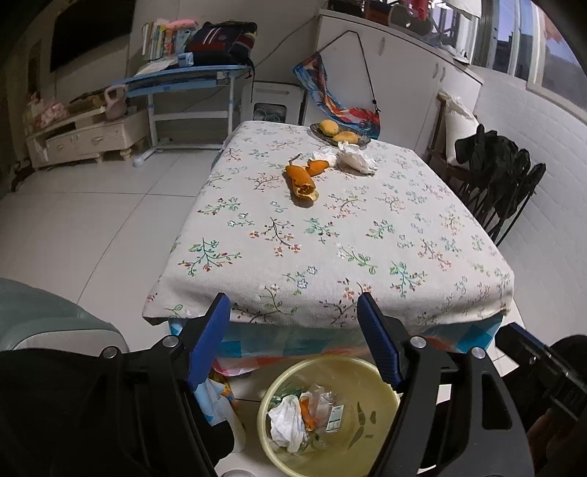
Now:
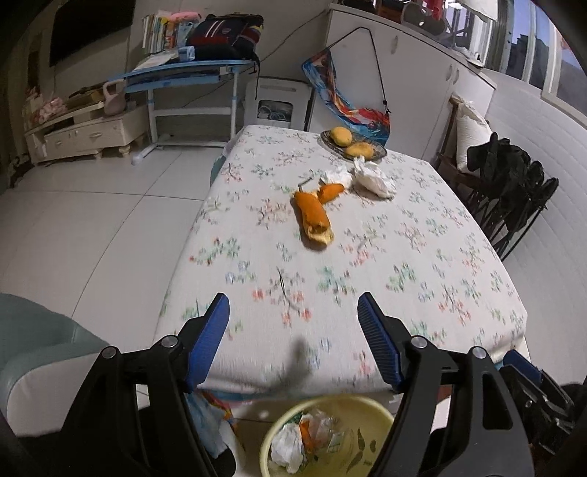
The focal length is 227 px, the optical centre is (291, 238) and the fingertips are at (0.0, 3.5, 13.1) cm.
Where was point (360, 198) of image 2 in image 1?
[344, 173]
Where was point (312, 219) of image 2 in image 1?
[300, 182]
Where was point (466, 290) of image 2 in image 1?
[446, 245]
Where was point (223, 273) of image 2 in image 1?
[226, 221]
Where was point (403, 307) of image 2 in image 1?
[382, 251]
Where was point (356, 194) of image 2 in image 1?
[340, 170]
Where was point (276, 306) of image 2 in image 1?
[270, 242]
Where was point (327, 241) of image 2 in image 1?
[313, 199]
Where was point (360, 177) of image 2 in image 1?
[343, 156]
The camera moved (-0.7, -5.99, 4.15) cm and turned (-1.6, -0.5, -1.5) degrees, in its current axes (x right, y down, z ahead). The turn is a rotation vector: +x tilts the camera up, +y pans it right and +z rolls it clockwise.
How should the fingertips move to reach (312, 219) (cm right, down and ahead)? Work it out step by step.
Same point in image 1: (300, 182)
Lens distortion: small
Corrected for the turn = (300, 182) rotated by (1.6, 0.5, 1.5) degrees = (304, 175)
Shift in y = 175 - 219 = -44 px
Pixels from centre = 175 - 238 = -63 px
Depth = (focal length * move down - pixels from centre * move ahead) / shift = (227 * (-5.99) - (-63) * 4.15) / (-44) = (-1359.73 - (-261.45)) / (-44) = -1098.28 / (-44) = 25.0 cm
Right of the camera = (x - centre x) * depth / focal length = (312 - 291) * 25.0 / 227 = 2.3 cm
Down from the camera = (y - centre y) * depth / focal length = (219 - 238) * 25.0 / 227 = -2.1 cm
From the fingertips = (right, down, depth) - fingertips = (2.3, -2.1, 25.0) - (0.0, 3.5, 13.1) = (2.3, -5.6, 11.9) cm
Would closing now pinch that exact spot? no
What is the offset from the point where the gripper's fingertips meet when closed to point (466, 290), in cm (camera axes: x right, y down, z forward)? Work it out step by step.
Same point in image 1: (446, 245)
Lens distortion: too large to triangulate
Depth: about 22.4 cm
Right of the camera: about 22.7 cm
Down from the camera: about 6.8 cm
From the fingertips = (right, down, depth) - fingertips = (22.7, 6.8, 22.4) - (0.0, 3.5, 13.1) = (22.7, 3.3, 9.3) cm
Would closing now pinch that exact spot? no
